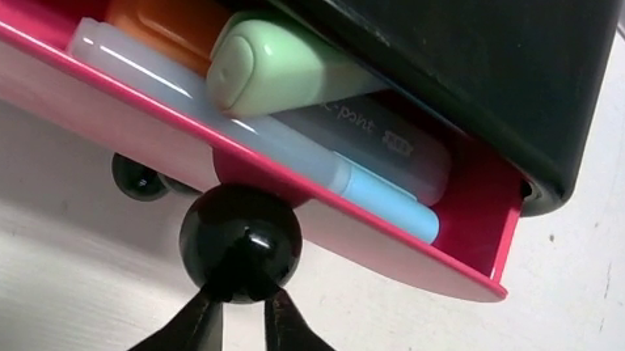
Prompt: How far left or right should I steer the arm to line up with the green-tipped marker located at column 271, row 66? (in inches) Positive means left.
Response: -0.3

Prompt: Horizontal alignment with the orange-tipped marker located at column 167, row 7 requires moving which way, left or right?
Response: left

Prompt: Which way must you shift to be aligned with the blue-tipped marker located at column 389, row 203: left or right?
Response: right

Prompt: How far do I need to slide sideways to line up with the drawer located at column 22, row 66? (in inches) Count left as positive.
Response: 1.8

